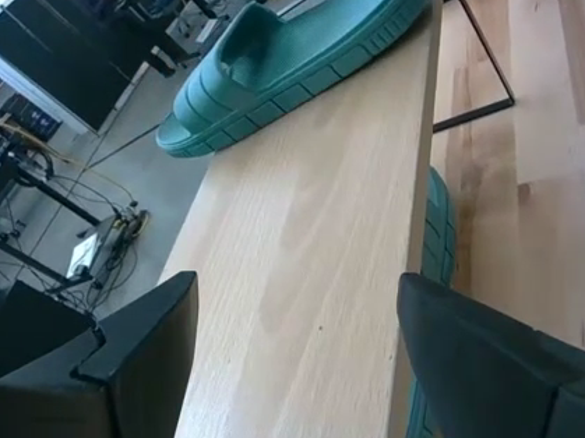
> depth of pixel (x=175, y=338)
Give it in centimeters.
About 8.2 centimeters from the camera.
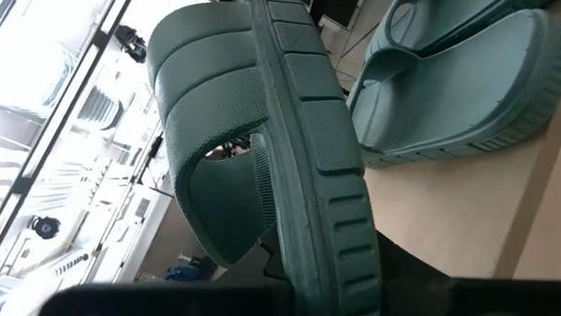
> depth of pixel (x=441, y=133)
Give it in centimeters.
About 19.9 centimeters from the camera.
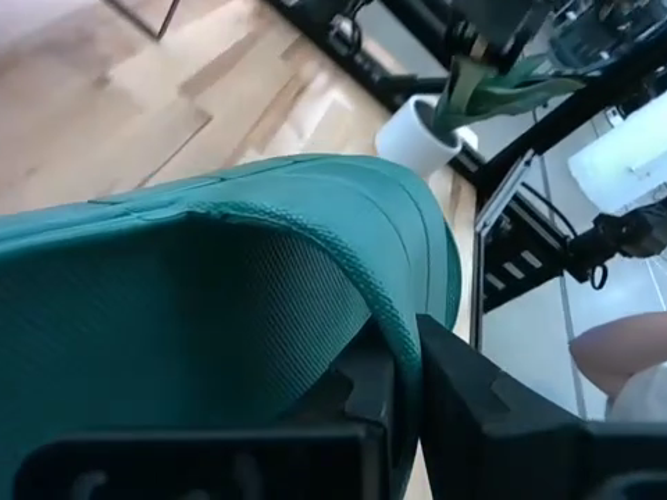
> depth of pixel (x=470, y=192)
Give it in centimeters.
About 73.7 centimeters from the camera.
